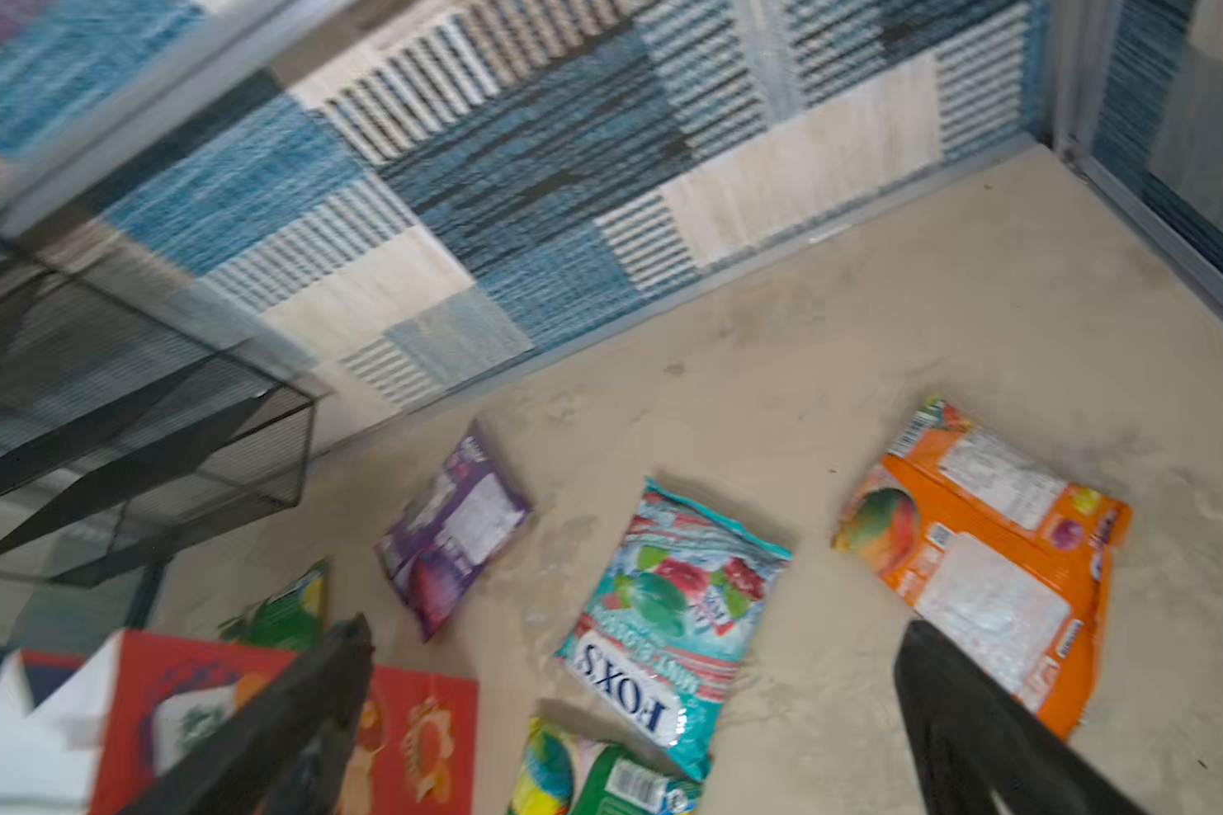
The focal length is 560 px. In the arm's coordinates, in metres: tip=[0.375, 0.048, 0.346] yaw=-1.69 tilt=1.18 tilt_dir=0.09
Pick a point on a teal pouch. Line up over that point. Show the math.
Teal pouch: pixel (672, 626)
Spot straight below the gripper: (871, 765)
Offset right in the picture ≈ -0.110 m
Offset up in the picture ≈ 0.076 m
Picture right, in the arm's axes = (cos(yaw), sin(yaw)) = (cos(-1.69), sin(-1.69)) = (-0.119, -0.993)
Picture up, in the arm's axes = (-sin(yaw), cos(yaw)) = (0.993, -0.119)
Move = offset right × picture right + offset up × picture up = -0.110 × (-0.119, -0.993) + 0.076 × (0.993, -0.119) = (0.089, 0.100) m
Target = tip + move = (0.375, 0.048) + (0.089, 0.100) = (0.464, 0.148) m
Distance to move = √(0.089² + 0.100²) = 0.134 m
Lined up before moving (within 0.02 m)? 0.134 ≥ 0.02, so no
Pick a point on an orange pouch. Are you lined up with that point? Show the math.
Orange pouch: pixel (988, 566)
Spot straight below the gripper: (871, 765)
Offset right in the picture ≈ 0.091 m
Offset up in the picture ≈ 0.085 m
Picture right, in the arm's axes = (cos(yaw), sin(yaw)) = (cos(-1.69), sin(-1.69)) = (-0.119, -0.993)
Picture up, in the arm's axes = (-sin(yaw), cos(yaw)) = (0.993, -0.119)
Move = offset right × picture right + offset up × picture up = 0.091 × (-0.119, -0.993) + 0.085 × (0.993, -0.119) = (0.074, -0.100) m
Target = tip + move = (0.375, 0.048) + (0.074, -0.100) = (0.449, -0.052) m
Distance to move = √(0.074² + (-0.100)²) = 0.124 m
Lined up (within 0.02 m)? 0.124 ≥ 0.02, so no
